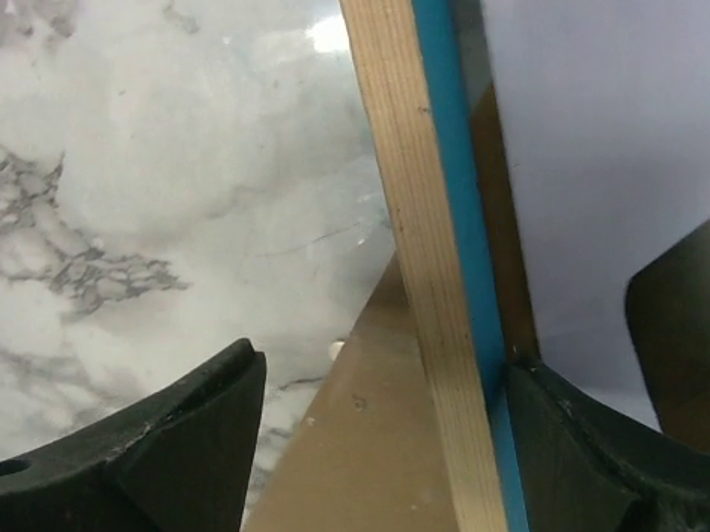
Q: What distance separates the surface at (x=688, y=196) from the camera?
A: 11.8 cm
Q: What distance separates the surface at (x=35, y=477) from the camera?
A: 7.3 cm
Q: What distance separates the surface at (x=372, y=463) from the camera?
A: 19.6 cm
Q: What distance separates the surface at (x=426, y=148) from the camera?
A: 12.0 cm
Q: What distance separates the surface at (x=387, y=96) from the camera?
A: 12.0 cm
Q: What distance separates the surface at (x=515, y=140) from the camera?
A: 13.0 cm
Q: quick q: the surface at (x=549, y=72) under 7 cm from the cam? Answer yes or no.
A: no
